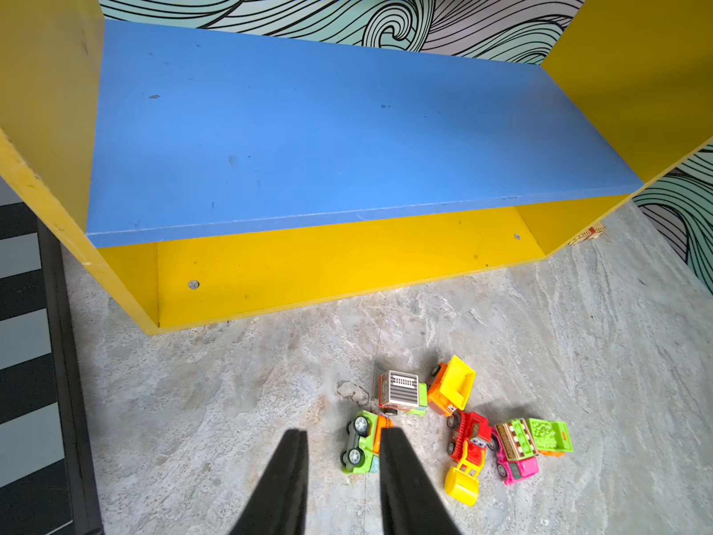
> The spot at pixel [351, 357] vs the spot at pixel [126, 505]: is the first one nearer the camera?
nope
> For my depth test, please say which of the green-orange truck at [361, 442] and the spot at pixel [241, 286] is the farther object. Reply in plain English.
The spot at pixel [241, 286], it's more distant.
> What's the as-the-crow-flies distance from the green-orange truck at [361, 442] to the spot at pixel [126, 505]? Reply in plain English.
Estimated: 7.0 inches.
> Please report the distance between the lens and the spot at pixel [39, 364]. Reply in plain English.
8.0 inches.
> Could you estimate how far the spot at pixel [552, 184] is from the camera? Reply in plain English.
Roughly 11.2 inches.
